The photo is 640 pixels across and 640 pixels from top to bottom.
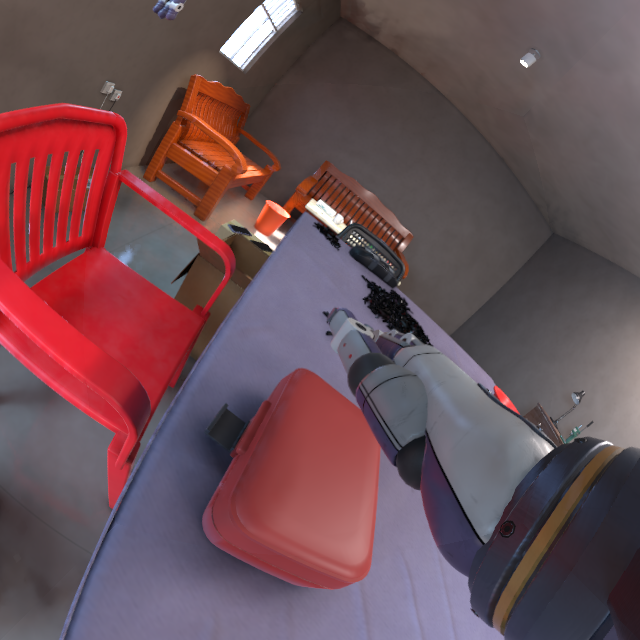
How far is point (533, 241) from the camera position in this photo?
13.339ft

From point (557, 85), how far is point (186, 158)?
3.113 m

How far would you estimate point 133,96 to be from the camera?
1.393 m

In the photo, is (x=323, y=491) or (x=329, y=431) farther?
(x=329, y=431)

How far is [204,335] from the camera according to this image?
1.203 meters

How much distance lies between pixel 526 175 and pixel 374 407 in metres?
4.816

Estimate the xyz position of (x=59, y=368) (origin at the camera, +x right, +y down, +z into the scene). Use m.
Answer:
(-0.526, 0.098, 0.443)

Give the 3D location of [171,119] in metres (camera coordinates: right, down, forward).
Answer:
(-1.330, -1.795, 2.050)

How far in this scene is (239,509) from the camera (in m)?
0.163

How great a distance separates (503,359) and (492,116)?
3.252 meters

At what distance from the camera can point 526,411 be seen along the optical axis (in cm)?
287.5

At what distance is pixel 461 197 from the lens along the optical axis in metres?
3.895

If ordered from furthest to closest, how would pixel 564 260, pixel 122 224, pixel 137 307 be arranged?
pixel 564 260
pixel 122 224
pixel 137 307

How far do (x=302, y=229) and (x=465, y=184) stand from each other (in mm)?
3911

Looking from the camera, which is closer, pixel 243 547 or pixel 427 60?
pixel 243 547

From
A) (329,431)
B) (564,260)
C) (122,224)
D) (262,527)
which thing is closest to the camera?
(262,527)

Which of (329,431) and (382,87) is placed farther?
(382,87)

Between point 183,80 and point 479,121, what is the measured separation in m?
3.648

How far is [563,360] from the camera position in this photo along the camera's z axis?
2.771 metres

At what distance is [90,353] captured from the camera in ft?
1.067

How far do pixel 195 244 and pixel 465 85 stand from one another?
3502 mm

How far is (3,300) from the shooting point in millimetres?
246

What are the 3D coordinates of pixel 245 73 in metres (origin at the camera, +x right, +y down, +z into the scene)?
(-0.809, -2.678, 2.434)
